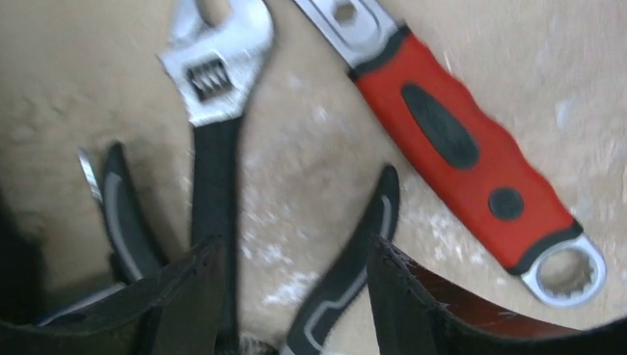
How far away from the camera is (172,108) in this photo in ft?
0.602

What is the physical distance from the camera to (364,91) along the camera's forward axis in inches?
6.44

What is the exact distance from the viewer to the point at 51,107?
0.189 meters

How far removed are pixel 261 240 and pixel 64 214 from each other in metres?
0.099

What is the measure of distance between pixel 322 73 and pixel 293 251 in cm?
8.0

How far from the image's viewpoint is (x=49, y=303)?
210 mm

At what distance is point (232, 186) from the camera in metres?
0.183

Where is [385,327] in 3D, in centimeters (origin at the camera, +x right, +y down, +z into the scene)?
(2.0, 4.3, 12.0)

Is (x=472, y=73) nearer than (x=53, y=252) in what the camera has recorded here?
Yes

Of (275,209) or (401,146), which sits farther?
(275,209)

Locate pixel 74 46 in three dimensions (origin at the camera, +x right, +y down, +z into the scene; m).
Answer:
(-0.107, -0.058, 0.182)

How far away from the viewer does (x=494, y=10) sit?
6.42 inches

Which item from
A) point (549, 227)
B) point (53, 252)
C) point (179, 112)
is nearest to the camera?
point (549, 227)

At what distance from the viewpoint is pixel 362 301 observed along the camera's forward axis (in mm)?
193

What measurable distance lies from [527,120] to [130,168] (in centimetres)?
17.3

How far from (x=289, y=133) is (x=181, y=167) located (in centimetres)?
5.2

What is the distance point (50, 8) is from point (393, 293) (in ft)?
0.612

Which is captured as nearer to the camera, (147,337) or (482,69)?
(147,337)

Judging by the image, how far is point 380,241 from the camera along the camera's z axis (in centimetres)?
13.6

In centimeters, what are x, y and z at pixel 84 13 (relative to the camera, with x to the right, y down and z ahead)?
(-10.1, -7.2, 17.9)

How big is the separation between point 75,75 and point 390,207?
0.151 metres

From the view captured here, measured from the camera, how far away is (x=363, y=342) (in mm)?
197

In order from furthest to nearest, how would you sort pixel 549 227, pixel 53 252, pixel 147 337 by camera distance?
pixel 53 252
pixel 549 227
pixel 147 337
